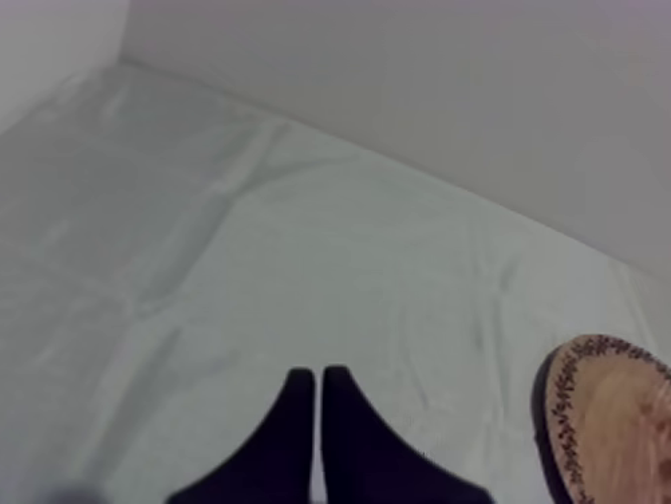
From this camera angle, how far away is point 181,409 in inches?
11.67

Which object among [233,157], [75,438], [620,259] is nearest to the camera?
[75,438]

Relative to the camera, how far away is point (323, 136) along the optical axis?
642 mm

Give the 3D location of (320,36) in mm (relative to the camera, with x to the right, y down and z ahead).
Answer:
(-16, -266, 603)

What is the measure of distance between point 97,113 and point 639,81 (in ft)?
2.143

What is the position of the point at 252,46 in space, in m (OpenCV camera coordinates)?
(-0.104, -0.264, 0.622)

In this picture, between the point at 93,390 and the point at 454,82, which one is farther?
the point at 454,82

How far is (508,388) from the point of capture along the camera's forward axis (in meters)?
0.390

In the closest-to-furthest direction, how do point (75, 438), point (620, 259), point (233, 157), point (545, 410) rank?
point (75, 438)
point (545, 410)
point (233, 157)
point (620, 259)

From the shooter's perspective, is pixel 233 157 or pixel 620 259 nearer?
pixel 233 157

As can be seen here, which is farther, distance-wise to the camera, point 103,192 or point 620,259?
point 620,259

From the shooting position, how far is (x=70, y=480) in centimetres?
23.6

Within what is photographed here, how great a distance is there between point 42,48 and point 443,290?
1.666 ft

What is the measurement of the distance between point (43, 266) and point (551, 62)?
579mm

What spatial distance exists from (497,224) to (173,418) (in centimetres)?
45.2

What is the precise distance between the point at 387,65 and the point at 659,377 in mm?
472

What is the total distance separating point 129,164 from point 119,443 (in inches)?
11.89

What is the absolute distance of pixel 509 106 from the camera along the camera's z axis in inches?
23.51

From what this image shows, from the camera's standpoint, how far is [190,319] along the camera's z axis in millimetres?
354

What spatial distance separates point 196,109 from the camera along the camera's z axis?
60.0 centimetres

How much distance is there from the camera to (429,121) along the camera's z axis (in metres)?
0.628

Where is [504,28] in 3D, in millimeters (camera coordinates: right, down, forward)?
(203, -264, 553)

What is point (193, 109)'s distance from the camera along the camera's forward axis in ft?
1.963
